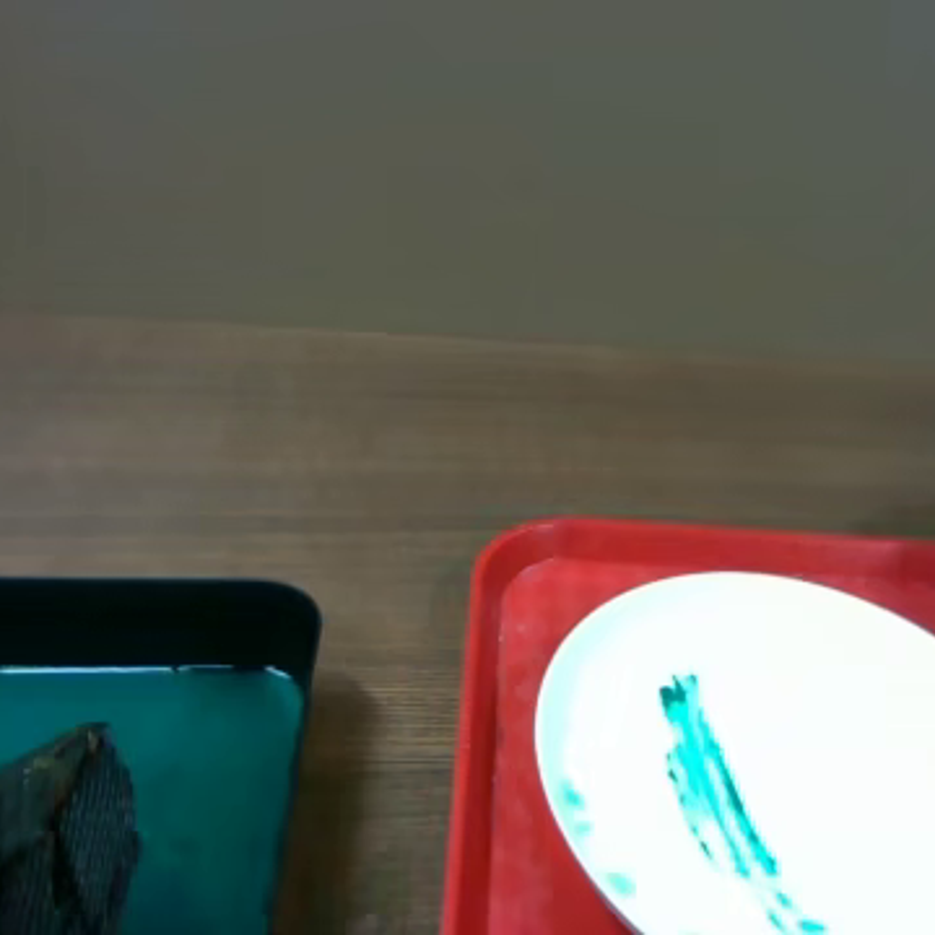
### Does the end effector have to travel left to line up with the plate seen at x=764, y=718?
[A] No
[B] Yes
[A]

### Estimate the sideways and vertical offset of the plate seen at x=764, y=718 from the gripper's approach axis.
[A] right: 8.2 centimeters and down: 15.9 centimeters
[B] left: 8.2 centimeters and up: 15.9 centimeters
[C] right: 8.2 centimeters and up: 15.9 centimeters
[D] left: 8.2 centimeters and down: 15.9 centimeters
[A]

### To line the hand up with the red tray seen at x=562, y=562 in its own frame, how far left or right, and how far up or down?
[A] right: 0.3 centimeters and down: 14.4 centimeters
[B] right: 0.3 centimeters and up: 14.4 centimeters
[A]

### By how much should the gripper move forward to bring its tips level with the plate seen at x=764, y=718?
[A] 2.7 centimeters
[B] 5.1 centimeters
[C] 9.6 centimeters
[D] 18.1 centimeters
[D]

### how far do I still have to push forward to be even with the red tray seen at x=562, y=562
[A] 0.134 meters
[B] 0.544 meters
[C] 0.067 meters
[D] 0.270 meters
[D]

